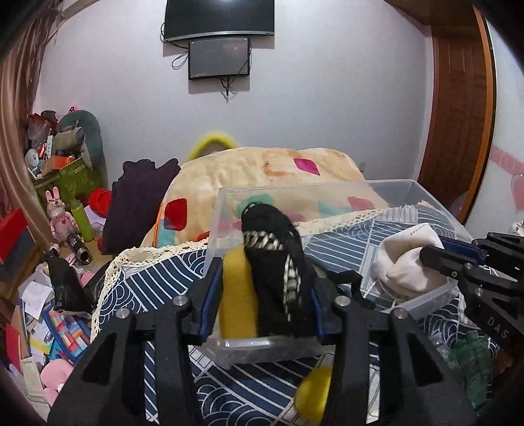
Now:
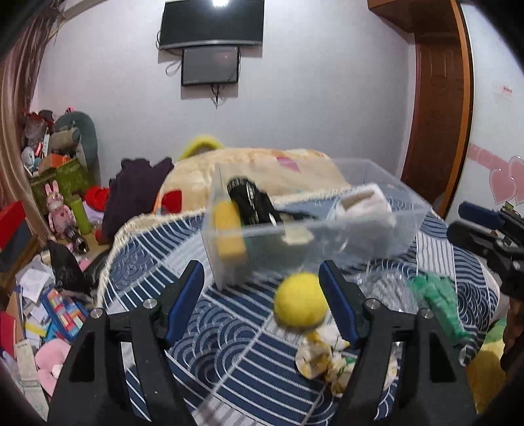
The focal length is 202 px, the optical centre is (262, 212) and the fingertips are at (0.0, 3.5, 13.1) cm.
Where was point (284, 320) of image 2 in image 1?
[307, 416]
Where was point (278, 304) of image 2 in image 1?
[302, 401]
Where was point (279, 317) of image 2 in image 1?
[301, 413]
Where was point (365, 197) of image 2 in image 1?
[418, 245]
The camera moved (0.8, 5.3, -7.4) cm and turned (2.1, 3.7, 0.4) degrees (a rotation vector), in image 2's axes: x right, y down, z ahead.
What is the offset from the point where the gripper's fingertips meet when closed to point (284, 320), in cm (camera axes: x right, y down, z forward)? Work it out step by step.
Match in image 1: (307, 416)
Lens distortion: too large to triangulate
Depth: about 15.5 cm
Right of the camera: about 1.8 cm
Down from the camera: about 9.3 cm
From the fingertips = (right, down, depth) - fingertips = (1.8, 9.3, 15.5) - (0.0, 3.5, 13.1) = (1.8, 5.8, 2.4) cm
Between the fingers? no
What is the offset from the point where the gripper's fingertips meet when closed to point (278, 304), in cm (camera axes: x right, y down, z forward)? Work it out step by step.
Match in image 1: (302, 401)
Lens distortion: too large to triangulate
Depth: about 15.7 cm
Right of the camera: about 1.3 cm
Down from the camera: about 7.7 cm
From the fingertips = (right, down, depth) - fingertips = (1.3, 7.7, 15.7) - (0.0, 3.5, 13.1) = (1.3, 4.2, 2.6) cm
Between the fingers? no
